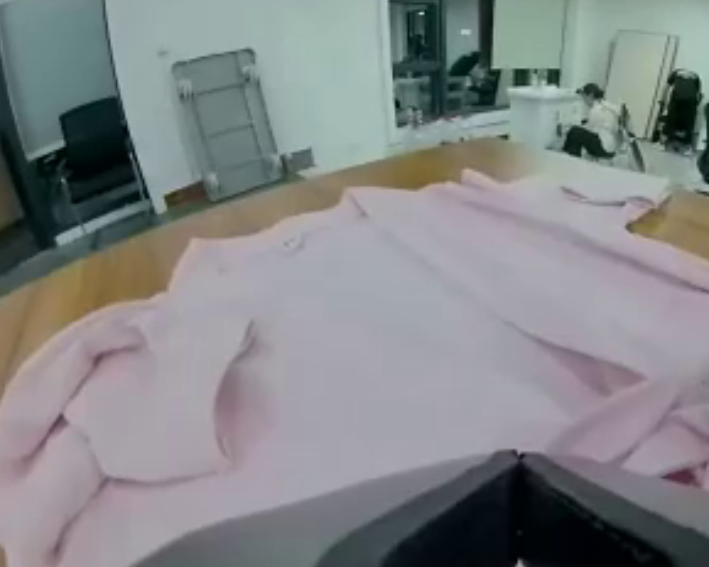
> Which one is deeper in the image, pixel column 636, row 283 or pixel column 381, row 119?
pixel column 381, row 119
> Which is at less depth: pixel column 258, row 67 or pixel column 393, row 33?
pixel column 258, row 67
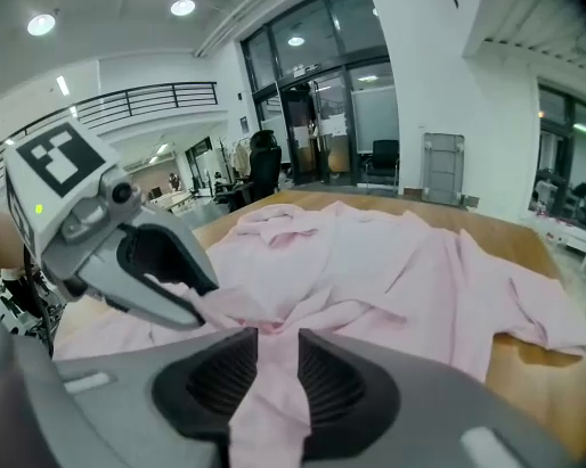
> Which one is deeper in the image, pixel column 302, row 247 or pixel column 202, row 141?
pixel column 202, row 141
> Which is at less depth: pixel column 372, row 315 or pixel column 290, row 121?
pixel column 372, row 315
